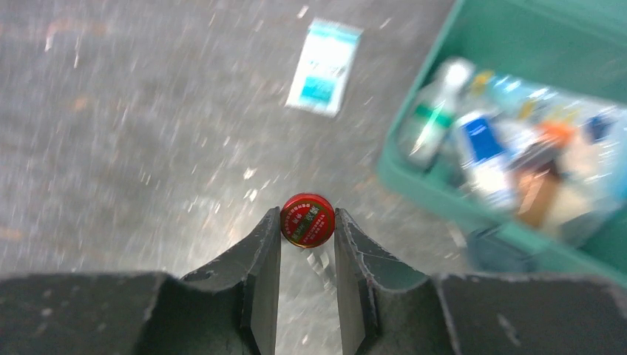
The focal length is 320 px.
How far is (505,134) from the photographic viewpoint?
279 mm

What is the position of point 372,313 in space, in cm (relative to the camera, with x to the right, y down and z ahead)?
(1.0, 2.3, 5.4)

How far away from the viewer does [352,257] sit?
0.291 feet

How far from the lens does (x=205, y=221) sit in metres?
0.36

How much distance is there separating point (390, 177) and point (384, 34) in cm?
20.3

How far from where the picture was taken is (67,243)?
36.4cm

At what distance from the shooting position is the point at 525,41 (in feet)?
0.84

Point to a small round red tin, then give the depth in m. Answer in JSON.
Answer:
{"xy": [308, 217], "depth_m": 0.146}

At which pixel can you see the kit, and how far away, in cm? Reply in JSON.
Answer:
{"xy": [532, 30], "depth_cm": 24.7}

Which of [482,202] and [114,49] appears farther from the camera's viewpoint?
[114,49]

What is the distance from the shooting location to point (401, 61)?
14.52 inches

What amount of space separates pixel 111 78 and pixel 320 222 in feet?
1.25

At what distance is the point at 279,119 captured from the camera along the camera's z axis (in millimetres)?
369

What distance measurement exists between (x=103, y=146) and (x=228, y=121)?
0.509 feet

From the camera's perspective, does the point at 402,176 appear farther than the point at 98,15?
No

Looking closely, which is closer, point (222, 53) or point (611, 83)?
point (611, 83)

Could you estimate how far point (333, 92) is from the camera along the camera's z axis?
36.8 cm

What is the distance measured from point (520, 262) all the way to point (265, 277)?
209mm

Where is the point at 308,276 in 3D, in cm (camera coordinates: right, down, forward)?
(-0.3, 10.4, 33.8)
